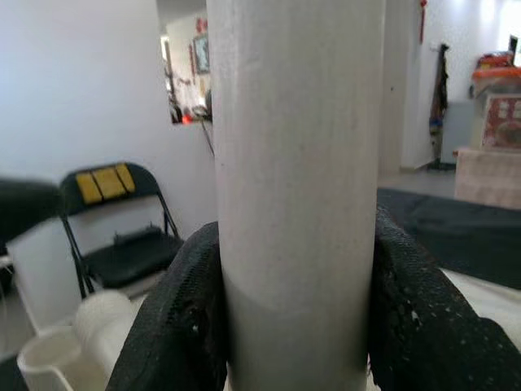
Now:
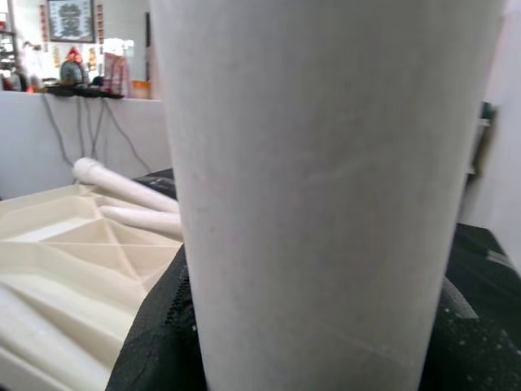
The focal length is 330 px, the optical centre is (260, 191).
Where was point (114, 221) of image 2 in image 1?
hidden
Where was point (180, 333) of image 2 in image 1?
on the gripper
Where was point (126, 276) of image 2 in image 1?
out of view
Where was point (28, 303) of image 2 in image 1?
out of view
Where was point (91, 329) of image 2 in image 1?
out of view
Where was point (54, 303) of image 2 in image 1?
out of view
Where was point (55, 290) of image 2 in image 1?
out of view
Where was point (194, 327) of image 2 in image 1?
moved
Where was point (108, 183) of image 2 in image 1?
hidden
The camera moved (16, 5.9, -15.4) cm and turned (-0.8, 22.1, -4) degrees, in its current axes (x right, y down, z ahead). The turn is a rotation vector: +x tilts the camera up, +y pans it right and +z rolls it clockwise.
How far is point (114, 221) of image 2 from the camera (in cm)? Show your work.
Match in image 1: hidden, so can't triangulate
Estimated depth ≈ 44.9 cm
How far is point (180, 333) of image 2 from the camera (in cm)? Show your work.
Match in image 1: it moves with the camera, so can't triangulate
Estimated depth ≈ 6.3 cm
